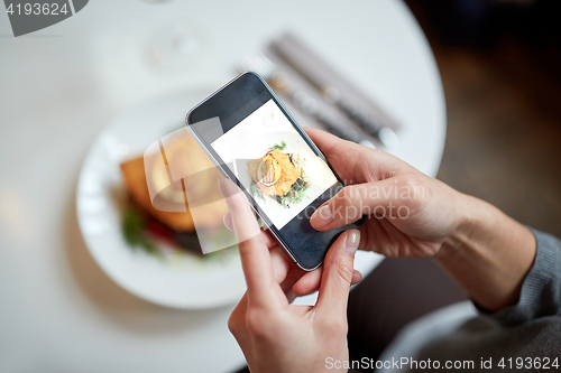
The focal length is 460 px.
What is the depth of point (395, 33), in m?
0.38
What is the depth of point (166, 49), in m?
0.35
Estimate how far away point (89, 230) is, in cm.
29.8
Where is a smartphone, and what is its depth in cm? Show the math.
Location: (268, 164)
Opposite edges: (221, 87), (324, 255)
Size in the image = √((324 − 221)² + (255 − 87)²) = 197 px
Actual size ≈ 12.0 cm
Depth = focal length × actual size ÷ size in the image = 460 × 12.0 ÷ 197 = 28.0 cm
